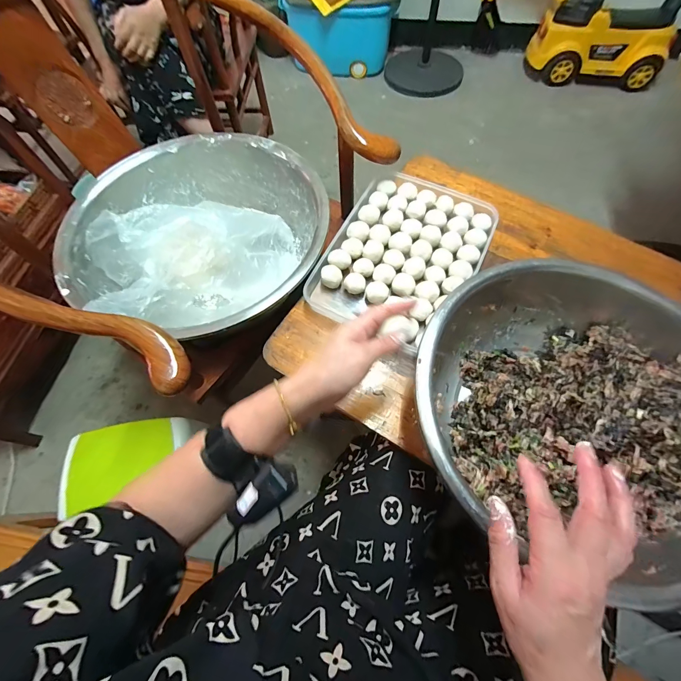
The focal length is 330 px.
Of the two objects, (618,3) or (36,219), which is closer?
(36,219)

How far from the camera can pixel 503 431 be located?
1.489 ft

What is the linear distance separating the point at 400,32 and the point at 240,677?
243.7cm

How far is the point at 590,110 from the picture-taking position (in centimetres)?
159.4

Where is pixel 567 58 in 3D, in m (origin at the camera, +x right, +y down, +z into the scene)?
(1.090, -1.352, 1.603)

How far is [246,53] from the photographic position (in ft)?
3.822

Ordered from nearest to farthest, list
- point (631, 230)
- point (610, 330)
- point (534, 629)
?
point (534, 629)
point (610, 330)
point (631, 230)

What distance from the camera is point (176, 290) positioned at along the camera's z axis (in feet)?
1.810

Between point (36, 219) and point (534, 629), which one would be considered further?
point (36, 219)

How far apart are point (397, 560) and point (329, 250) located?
0.487 metres

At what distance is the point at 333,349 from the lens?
30.1 centimetres

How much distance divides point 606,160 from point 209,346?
1.788m

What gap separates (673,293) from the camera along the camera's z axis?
0.591m

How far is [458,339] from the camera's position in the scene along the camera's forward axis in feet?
1.674

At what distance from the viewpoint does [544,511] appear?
250 millimetres

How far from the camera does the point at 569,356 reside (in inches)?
20.12

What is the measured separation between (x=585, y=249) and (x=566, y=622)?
0.635 metres

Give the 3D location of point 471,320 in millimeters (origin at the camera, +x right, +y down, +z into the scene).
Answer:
(200, -31, 511)

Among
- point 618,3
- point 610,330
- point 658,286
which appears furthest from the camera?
point 618,3

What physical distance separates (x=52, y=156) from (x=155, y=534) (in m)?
1.559

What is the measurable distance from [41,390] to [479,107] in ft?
6.999

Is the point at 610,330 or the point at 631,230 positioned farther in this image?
the point at 631,230

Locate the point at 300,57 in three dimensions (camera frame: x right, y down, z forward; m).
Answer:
(-0.074, -0.526, 0.621)
